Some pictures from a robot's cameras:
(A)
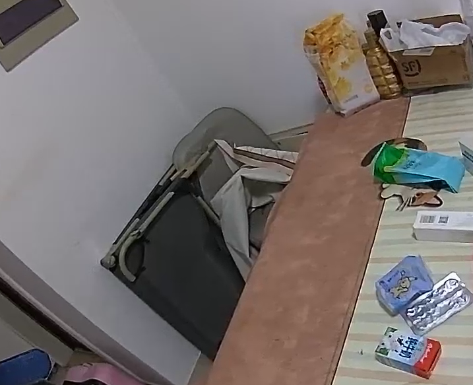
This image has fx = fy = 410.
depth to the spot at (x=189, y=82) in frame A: 170.3 cm
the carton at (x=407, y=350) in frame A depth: 50.2 cm
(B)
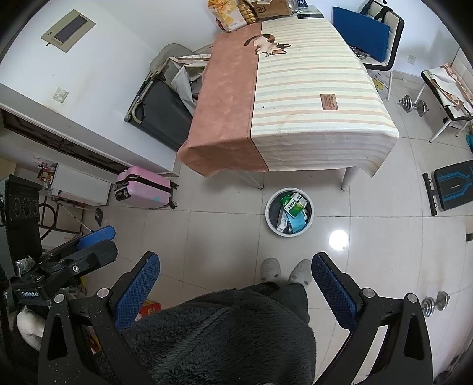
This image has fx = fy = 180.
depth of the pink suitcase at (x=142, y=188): 121.8 cm
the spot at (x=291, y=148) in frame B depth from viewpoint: 55.5 cm
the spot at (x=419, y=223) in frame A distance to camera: 67.9 cm
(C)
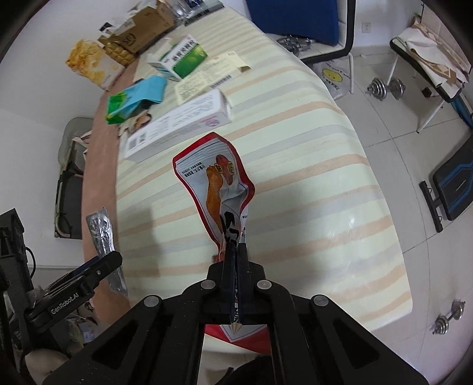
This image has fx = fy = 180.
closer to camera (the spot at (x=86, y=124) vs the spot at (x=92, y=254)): the spot at (x=92, y=254)
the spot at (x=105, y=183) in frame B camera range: 204.7 cm
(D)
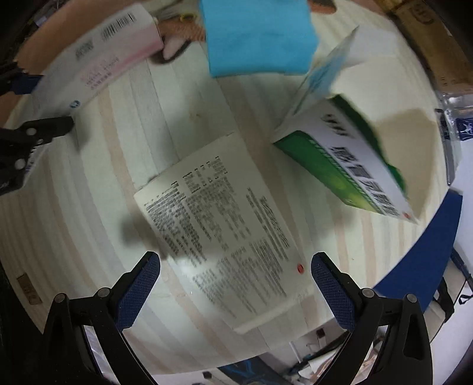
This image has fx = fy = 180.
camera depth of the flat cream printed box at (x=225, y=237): 12.2 cm
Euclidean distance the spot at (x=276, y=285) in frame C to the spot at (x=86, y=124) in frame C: 143.8 cm
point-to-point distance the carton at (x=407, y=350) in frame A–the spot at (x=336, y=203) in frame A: 43.2 cm
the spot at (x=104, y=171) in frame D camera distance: 10.7 cm
